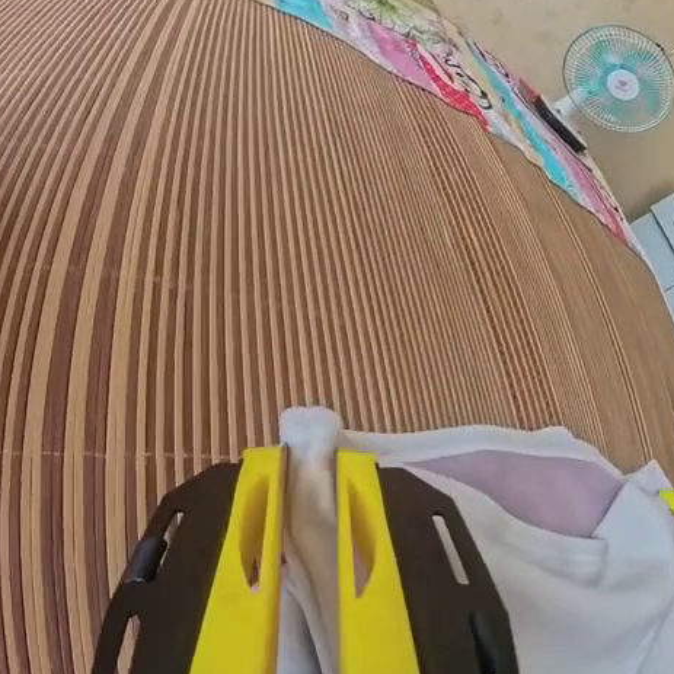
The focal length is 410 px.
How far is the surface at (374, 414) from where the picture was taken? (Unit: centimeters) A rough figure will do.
26
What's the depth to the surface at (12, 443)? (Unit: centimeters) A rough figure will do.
15
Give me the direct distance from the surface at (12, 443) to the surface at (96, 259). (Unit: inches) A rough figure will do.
4
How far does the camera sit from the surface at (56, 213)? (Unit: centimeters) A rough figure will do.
22
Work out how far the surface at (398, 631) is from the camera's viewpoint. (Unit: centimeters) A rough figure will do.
6
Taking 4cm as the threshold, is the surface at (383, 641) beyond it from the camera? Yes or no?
yes
